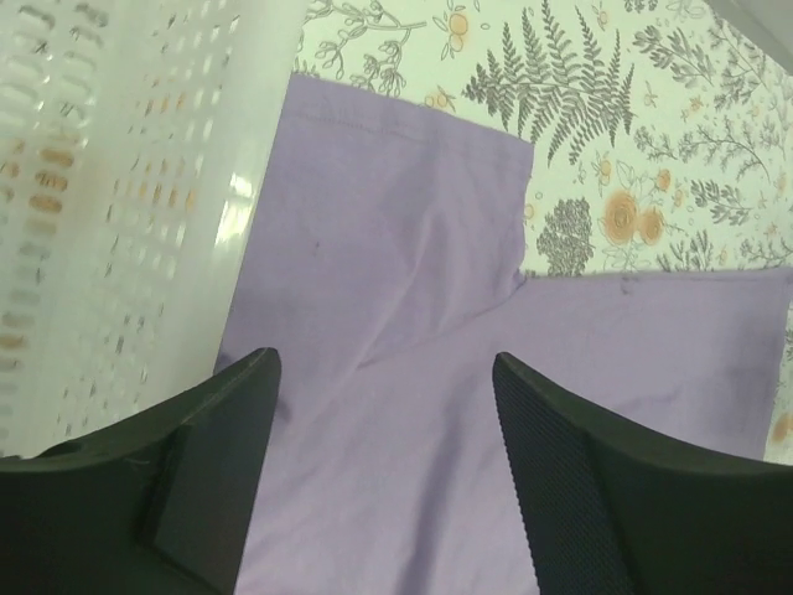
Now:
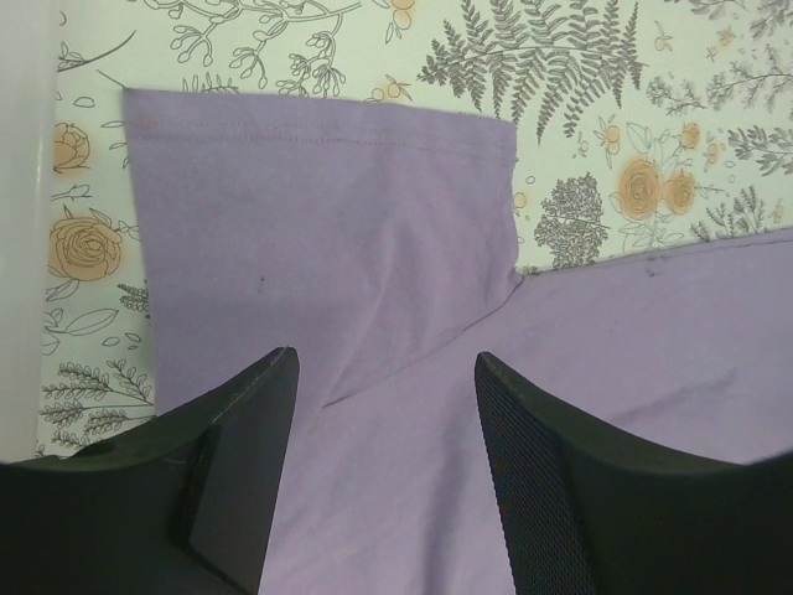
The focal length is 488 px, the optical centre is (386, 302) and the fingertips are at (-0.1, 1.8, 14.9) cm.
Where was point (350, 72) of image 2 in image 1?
[410, 79]
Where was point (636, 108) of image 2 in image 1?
[625, 149]
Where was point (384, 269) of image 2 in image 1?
[418, 253]
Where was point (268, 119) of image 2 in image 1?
[340, 105]
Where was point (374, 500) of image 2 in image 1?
[381, 462]
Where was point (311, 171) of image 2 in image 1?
[369, 157]
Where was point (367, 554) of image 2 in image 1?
[368, 513]
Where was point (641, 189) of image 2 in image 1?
[622, 218]
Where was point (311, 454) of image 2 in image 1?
[334, 412]
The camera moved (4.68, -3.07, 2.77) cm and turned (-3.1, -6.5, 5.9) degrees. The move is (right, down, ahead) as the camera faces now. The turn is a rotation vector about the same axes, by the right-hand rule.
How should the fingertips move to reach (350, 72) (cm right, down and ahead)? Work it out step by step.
Same point in image 1: (410, 79)
Lens distortion: small
Corrected for the turn = (410, 79) rotated by (3.1, 6.5, -5.9) degrees = (442, 40)
Parallax in x = 442 - 350 = 92 px
Pixels from centre = 442 - 386 = 56 px
Depth = (focal length × move right - pixels from centre × move ahead) / parallax = (488 × 4.68 - 56 × 2.77) / 92 = (2283.84 - 155.12) / 92 = 2128.72 / 92 = 23.1 cm
Right of the camera = (x - centre x) × depth / focal length = (350 - 386) × 23.1 / 488 = -1.7 cm
Down from the camera = (y - centre y) × depth / focal length = (72 - 302) × 23.1 / 488 = -10.9 cm
From the fingertips = (right, down, depth) - fingertips = (-1.7, -10.9, 23.1) - (-0.1, 1.8, 14.9) = (-1.6, -12.7, 8.2) cm
Would the fingertips close on that exact spot? no
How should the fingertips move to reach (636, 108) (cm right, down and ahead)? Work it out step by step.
Same point in image 1: (625, 149)
Lens distortion: small
Corrected for the turn = (625, 149) rotated by (3.1, 6.5, -5.9) degrees = (683, 79)
Parallax in x = 683 - 636 = 47 px
Pixels from centre = 683 - 386 = 297 px
Depth = (focal length × move right - pixels from centre × move ahead) / parallax = (488 × 4.68 - 297 × 2.77) / 47 = (2283.84 - 822.69) / 47 = 1461.15 / 47 = 31.1 cm
Right of the camera ≈ 16.1 cm
Down from the camera ≈ -12.5 cm
From the fingertips = (right, down, depth) - fingertips = (16.1, -12.5, 31.1) - (-0.1, 1.8, 14.9) = (16.2, -14.3, 16.2) cm
Would the fingertips close on that exact spot? no
